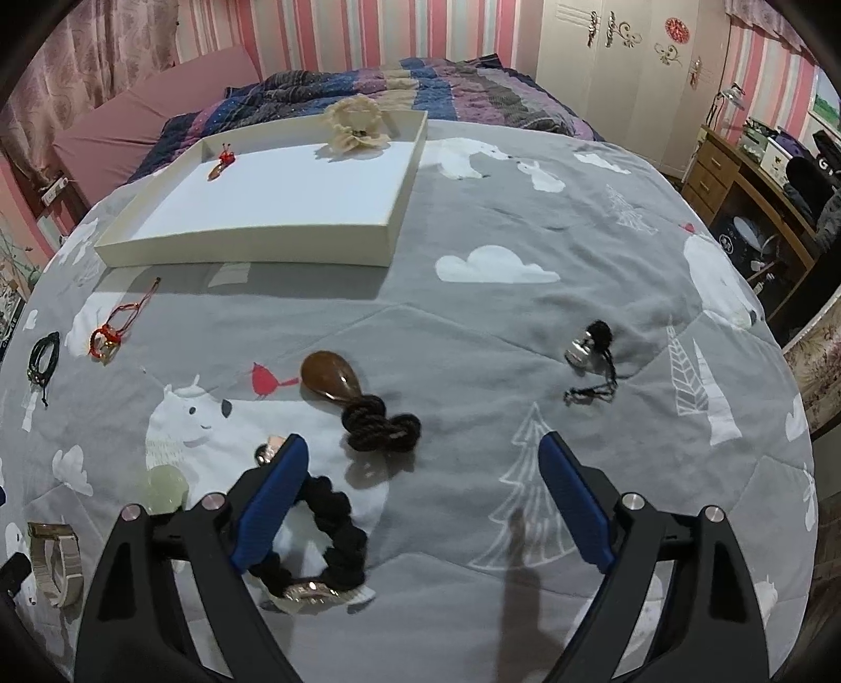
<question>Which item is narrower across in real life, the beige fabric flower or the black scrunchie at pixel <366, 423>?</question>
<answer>the black scrunchie</answer>
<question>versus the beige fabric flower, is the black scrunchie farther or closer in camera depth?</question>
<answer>closer</answer>
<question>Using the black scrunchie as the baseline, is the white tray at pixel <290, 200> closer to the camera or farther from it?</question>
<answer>farther</answer>
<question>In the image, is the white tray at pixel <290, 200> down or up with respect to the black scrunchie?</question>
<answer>up</answer>
